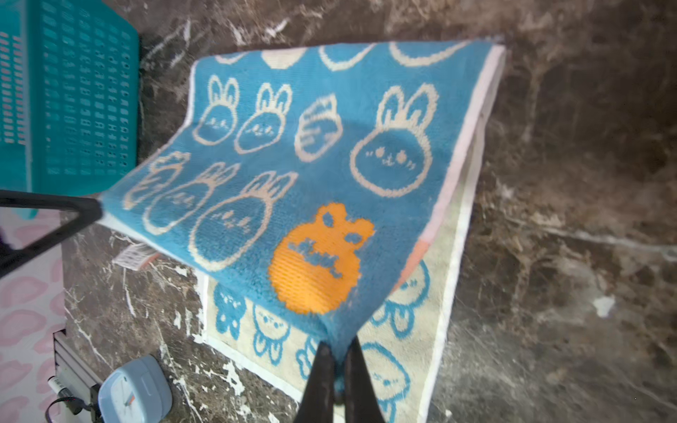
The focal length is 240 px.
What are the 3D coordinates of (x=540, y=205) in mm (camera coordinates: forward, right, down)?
(141, 121, -4)

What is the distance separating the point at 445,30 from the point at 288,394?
324 mm

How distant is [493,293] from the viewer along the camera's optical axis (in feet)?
0.510

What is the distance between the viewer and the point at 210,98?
0.769 ft

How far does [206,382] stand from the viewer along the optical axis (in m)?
0.305

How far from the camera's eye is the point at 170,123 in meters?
0.299

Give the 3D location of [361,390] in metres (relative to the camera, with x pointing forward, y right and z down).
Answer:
(0.065, 0.007, 0.046)

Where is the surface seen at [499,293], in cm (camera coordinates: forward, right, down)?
(15.4, 10.5, 4.9)

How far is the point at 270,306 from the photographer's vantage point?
11.2cm

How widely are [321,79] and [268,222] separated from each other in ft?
0.365

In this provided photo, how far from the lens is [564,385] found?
0.468 feet

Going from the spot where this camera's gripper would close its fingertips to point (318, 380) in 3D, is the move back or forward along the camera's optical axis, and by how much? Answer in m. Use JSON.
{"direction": "back", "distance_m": 0.025}

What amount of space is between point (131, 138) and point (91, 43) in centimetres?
10.1

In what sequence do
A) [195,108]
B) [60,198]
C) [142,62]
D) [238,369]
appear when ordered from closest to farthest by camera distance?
[60,198]
[195,108]
[238,369]
[142,62]

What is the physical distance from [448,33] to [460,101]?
0.057m

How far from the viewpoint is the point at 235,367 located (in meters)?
0.278

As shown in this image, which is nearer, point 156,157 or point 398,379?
point 398,379

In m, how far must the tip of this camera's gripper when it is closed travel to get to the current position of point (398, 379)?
0.130

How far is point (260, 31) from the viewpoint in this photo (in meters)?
0.224

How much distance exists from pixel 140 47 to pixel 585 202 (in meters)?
0.485

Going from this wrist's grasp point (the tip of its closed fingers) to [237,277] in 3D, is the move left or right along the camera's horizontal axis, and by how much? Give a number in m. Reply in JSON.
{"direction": "left", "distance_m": 0.052}

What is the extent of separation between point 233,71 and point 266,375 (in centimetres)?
28.9

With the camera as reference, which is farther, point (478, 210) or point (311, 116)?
point (311, 116)

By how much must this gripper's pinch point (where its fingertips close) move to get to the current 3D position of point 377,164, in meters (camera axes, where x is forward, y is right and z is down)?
(0.055, 0.026, -0.078)

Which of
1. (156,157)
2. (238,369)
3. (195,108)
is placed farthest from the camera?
(238,369)

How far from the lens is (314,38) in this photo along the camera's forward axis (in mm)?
199

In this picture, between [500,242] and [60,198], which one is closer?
[500,242]
